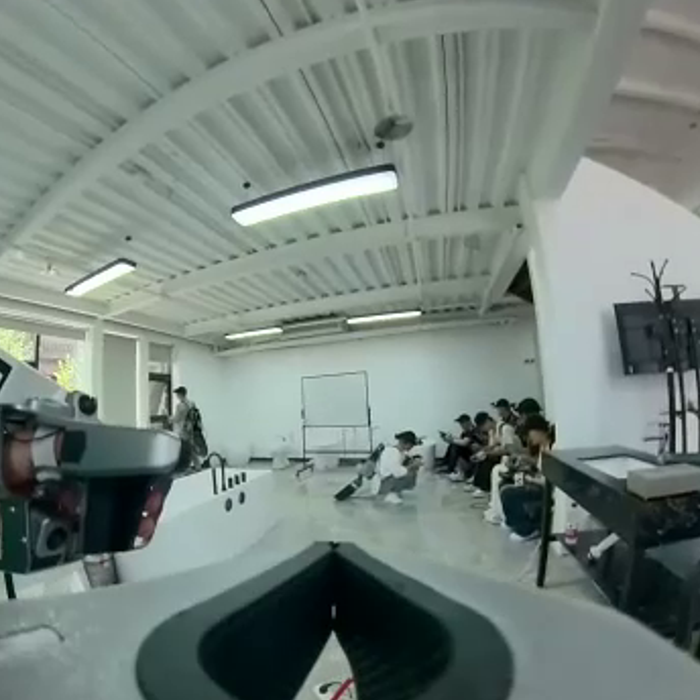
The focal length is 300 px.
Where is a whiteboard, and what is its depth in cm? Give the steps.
Position in the image: (330, 399)
Edge pixels: (304, 402), (367, 399)
Apparent span = √((367 − 304)² + (402 − 399)²) = 63 px
Actual span ≈ 103.1 cm
Depth = focal length × actual span ÷ apparent span = 300 × 103.1 ÷ 63 = 491.0 cm
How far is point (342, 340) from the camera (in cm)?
490.4
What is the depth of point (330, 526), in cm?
277.3
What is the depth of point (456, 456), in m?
4.473
